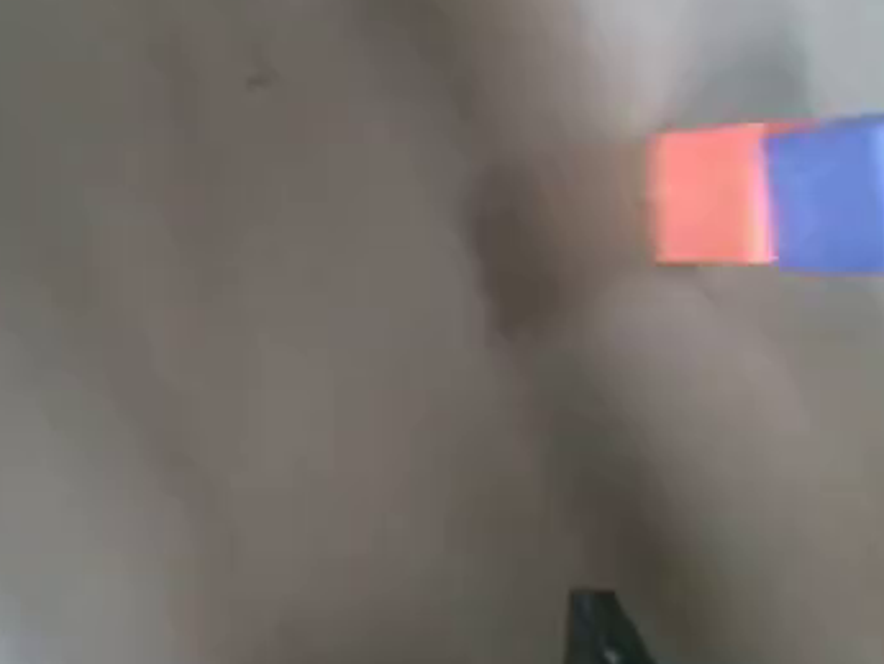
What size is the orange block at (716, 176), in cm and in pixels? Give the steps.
Actual size ≈ 6.1 cm
Edges: (716, 129), (716, 262)
Apparent size = 262 − 129 = 133 px
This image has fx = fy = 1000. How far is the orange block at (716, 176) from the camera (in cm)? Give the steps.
Depth = focal length × actual size / apparent size = 1000 × 6.1 / 133 = 45.9 cm
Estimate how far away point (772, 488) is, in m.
0.538
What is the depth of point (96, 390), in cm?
38.4
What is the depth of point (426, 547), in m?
0.449
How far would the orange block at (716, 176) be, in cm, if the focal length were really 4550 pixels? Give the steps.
Depth = focal length × actual size / apparent size = 4550 × 6.1 / 133 = 208.7 cm
